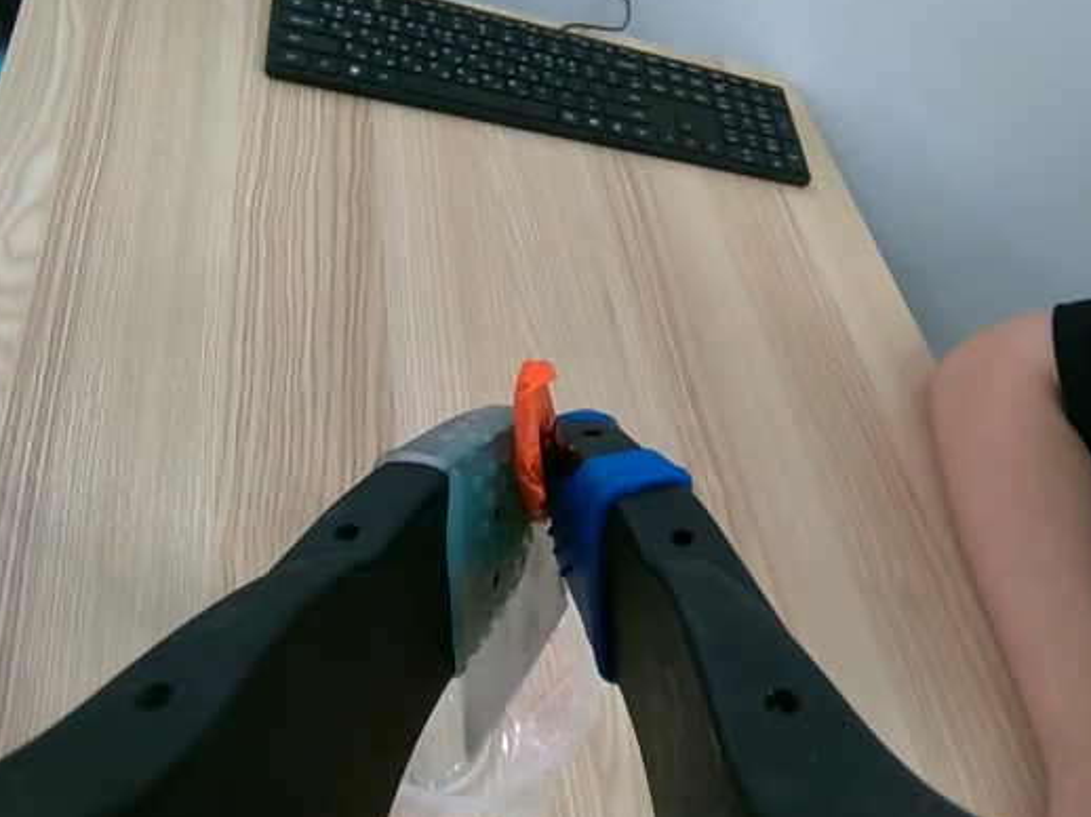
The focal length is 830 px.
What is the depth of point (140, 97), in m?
0.476
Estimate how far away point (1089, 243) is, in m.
0.711
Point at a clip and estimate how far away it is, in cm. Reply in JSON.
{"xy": [533, 436], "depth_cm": 12.7}
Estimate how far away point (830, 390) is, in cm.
54.5
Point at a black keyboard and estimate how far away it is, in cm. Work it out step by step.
Location: (533, 68)
Opposite edges: (270, 17), (796, 127)
Span in pixels = sqrt((796 - 270)^2 + (127 - 17)^2) = 537 px
True span: about 40.8 cm
Depth = focal length * true span / span in pixels = 830 * 40.8 / 537 = 63.1 cm
